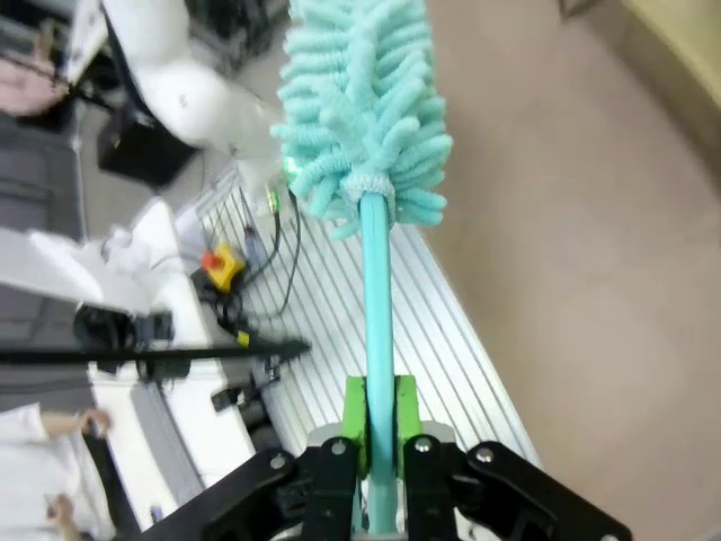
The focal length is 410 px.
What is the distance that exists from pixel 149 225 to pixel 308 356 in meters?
0.543

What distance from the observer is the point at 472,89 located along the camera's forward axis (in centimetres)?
56.7

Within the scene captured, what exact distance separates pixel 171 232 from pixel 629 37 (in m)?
1.018

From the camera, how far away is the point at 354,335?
0.781 metres

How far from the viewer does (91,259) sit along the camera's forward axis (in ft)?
2.616

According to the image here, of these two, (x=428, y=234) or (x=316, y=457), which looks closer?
(x=316, y=457)

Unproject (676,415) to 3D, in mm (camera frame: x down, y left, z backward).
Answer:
(180, -423, -399)

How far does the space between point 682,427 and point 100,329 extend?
1256 millimetres

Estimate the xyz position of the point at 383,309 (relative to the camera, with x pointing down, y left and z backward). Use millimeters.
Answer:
(10, -8, -132)

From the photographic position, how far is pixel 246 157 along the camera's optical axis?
2.453ft

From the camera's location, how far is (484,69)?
0.558m

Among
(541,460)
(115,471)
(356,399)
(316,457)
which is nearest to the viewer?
(316,457)

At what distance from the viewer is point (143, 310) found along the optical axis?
0.735 metres

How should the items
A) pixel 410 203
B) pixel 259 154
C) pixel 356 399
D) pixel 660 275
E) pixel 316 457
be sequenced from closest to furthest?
1. pixel 316 457
2. pixel 356 399
3. pixel 410 203
4. pixel 660 275
5. pixel 259 154

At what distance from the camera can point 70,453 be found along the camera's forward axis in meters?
1.042

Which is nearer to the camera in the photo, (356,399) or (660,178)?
(356,399)

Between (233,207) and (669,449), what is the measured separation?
0.994 meters

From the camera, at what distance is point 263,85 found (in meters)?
1.934

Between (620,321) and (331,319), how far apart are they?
530mm

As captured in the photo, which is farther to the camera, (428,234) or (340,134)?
(428,234)

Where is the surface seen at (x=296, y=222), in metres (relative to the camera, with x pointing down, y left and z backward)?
(-0.115, 0.124, -0.812)

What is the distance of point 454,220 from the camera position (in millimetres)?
570

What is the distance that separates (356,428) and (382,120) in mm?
102
